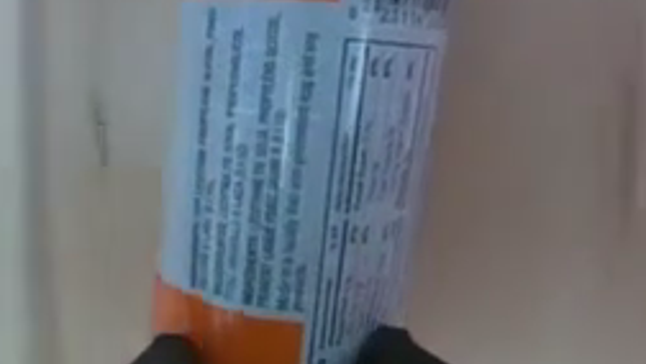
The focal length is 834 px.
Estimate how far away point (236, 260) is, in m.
0.093
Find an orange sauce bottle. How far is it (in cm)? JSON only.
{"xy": [298, 119], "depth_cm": 8.8}
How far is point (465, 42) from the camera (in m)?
0.115
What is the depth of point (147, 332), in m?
0.132
